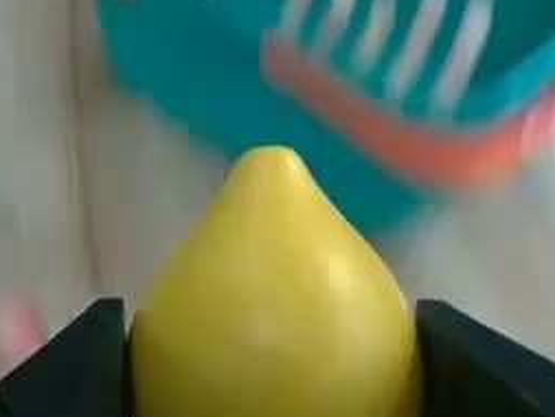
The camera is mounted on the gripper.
Is it the case that pixel column 413, row 372 lies farther from the camera than pixel column 115, row 156?
Options: Yes | No
No
Please identify which of pixel column 84, row 145 and pixel column 299, row 62 is nearest the camera.
Options: pixel column 84, row 145 | pixel column 299, row 62
pixel column 299, row 62
How much is the distance from pixel column 374, row 404 to pixel column 84, row 145?
Options: 19 in | 11 in
11 in
How much further away from here is pixel column 71, row 60 than pixel column 374, row 404?
Options: 7 in | 12 in
12 in
Would you say pixel column 275, row 330 lies more than 2.6 in from where the camera is?
Options: No | Yes
Yes
